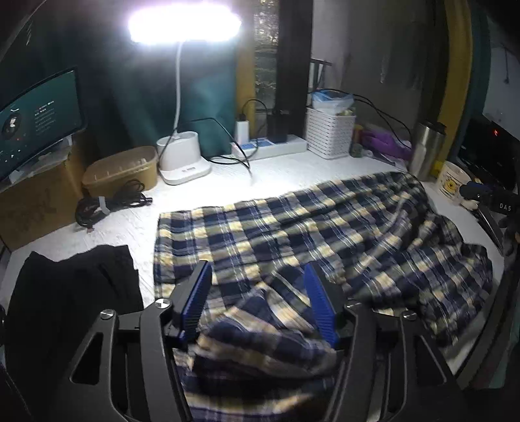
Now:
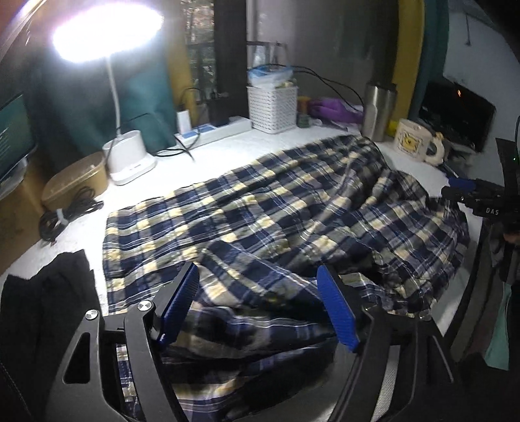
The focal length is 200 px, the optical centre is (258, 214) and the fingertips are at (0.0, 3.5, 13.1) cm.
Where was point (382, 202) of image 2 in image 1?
[426, 244]
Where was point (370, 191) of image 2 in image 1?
[416, 232]
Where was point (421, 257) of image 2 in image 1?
[452, 299]
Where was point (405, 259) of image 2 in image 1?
[441, 300]
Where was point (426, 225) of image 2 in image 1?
[459, 271]
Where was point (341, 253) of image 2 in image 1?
[397, 291]
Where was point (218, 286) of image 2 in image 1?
[288, 310]
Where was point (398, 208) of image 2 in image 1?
[439, 252]
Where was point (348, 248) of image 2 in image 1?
[402, 287]
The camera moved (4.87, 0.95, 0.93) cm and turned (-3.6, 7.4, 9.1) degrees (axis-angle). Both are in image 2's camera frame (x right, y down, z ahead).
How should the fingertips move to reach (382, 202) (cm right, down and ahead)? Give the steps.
Match in image 1: (426, 244)
Lens distortion: too large to triangulate
Estimated depth ≈ 22.5 cm
Right of the camera ≈ 16.2 cm
Down from the camera ≈ -1.6 cm
Offset = (right, down, depth) - fingertips = (16.2, -1.6, 22.5) - (0.0, 3.5, 13.1) = (16.2, -5.1, 9.4) cm
Between the fingers? no
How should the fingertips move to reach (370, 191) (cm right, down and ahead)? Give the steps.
Match in image 1: (416, 232)
Lens distortion: too large to triangulate
Estimated depth ≈ 25.1 cm
Right of the camera ≈ 15.9 cm
Down from the camera ≈ -3.3 cm
Offset = (right, down, depth) - fingertips = (15.9, -3.3, 25.1) - (0.0, 3.5, 13.1) = (15.9, -6.8, 12.0) cm
Between the fingers? no
